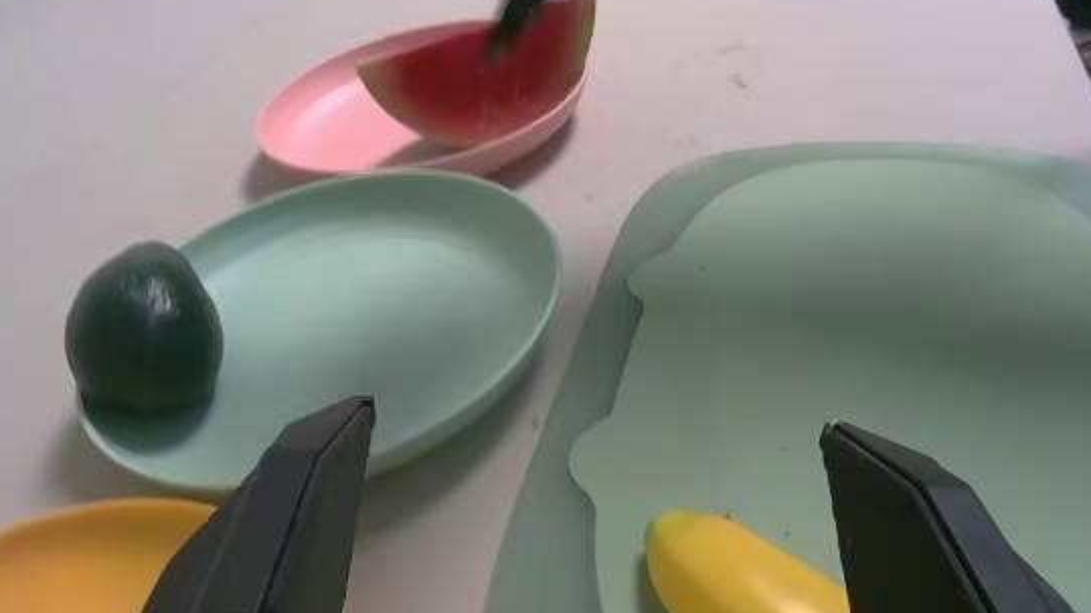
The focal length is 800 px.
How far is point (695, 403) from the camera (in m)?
0.282
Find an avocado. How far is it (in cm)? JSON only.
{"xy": [142, 326], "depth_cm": 29.5}
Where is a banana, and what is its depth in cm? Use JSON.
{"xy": [756, 605], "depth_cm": 19.1}
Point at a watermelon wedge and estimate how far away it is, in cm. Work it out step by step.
Pixel: (462, 98)
Edge pixels: (390, 112), (588, 49)
Span in pixels = √((588 − 390)² + (112 − 49)²) = 208 px
Real span ≈ 11.1 cm
Distance = focal length × real span / span in pixels = 800 × 11.1 / 208 = 42.7 cm
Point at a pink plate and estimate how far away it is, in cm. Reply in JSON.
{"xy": [322, 128], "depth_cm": 49.4}
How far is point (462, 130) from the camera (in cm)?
41.9
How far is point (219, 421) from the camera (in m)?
0.313
